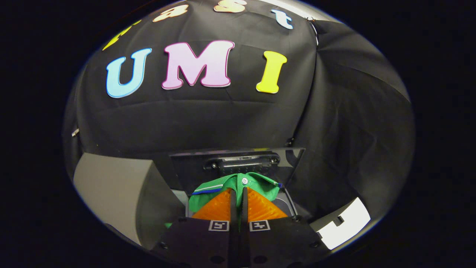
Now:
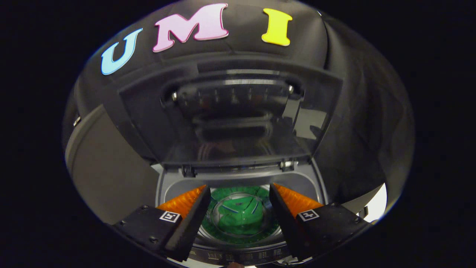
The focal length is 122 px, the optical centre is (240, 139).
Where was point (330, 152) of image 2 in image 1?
[306, 179]
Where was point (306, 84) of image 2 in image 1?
[281, 155]
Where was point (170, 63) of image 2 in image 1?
[178, 105]
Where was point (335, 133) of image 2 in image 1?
[309, 164]
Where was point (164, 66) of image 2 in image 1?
[172, 106]
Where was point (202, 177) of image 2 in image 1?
hidden
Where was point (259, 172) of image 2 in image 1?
hidden
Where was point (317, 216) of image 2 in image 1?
on the gripper
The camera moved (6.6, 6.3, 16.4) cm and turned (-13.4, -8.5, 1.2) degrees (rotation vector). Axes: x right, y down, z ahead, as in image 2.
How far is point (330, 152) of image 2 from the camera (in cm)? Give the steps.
In image 1: (306, 179)
Lens distortion: too large to triangulate
Estimated depth ≈ 64.0 cm
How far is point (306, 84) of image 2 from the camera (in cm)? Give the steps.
In image 1: (281, 155)
Lens distortion: too large to triangulate
Estimated depth ≈ 13.8 cm
